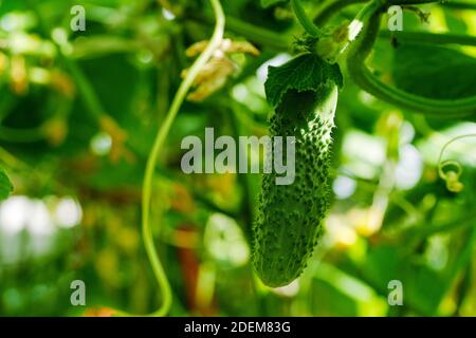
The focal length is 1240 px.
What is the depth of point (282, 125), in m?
0.584
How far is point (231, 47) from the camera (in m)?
0.707
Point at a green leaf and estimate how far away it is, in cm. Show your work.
Location: (300, 76)
Edge pixels: (264, 86), (339, 68)
Size in the image = sqrt((339 - 264)**2 + (86 - 68)**2) = 77 px
Actual size ~ 3.6 cm
Depth = focal length * actual size / size in the image = 1240 * 3.6 / 77 = 58.0 cm
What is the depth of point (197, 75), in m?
0.711
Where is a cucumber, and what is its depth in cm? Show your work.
Location: (308, 188)
Edge pixels: (274, 285), (321, 61)
Size in the image = sqrt((321 - 274)**2 + (285 - 61)**2) = 229 px
Actual size ~ 10.8 cm
Depth = focal length * actual size / size in the image = 1240 * 10.8 / 229 = 58.5 cm
